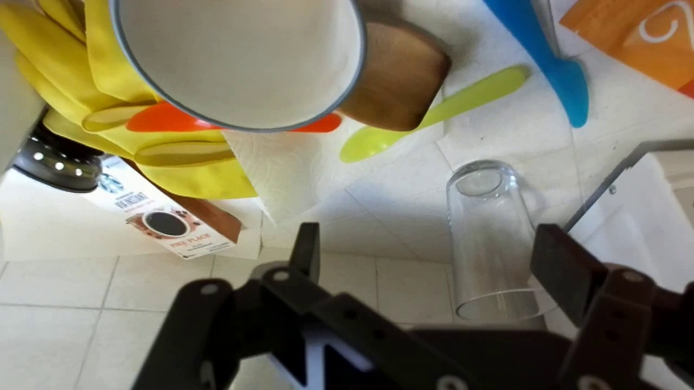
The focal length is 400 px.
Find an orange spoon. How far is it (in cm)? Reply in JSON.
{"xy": [168, 119], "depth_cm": 25.4}
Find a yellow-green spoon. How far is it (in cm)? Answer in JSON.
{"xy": [450, 110], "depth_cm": 31.5}
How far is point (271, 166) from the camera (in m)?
0.32
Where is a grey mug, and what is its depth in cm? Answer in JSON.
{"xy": [238, 60], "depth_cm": 17.8}
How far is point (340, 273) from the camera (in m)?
0.54
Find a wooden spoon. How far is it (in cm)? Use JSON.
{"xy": [401, 76], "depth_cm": 26.6}
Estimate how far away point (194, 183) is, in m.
0.34
